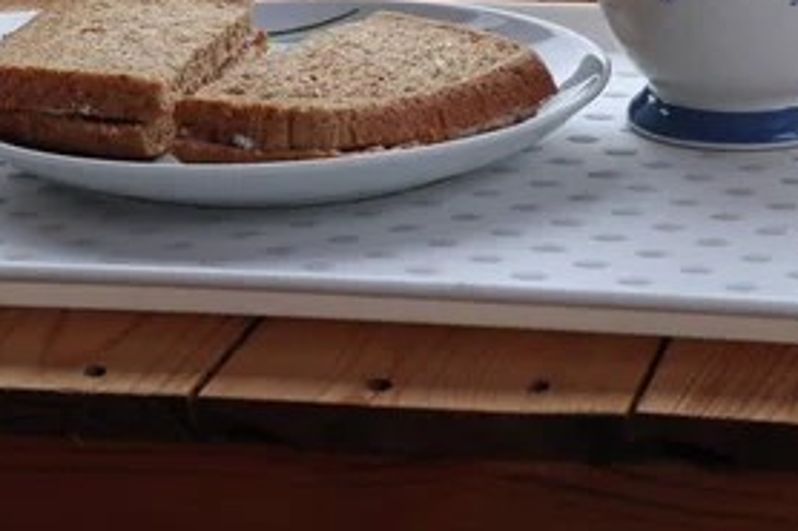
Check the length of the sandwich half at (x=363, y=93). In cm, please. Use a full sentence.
Lengthwise, the sandwich half at (x=363, y=93) comes in at around 10.8 cm.

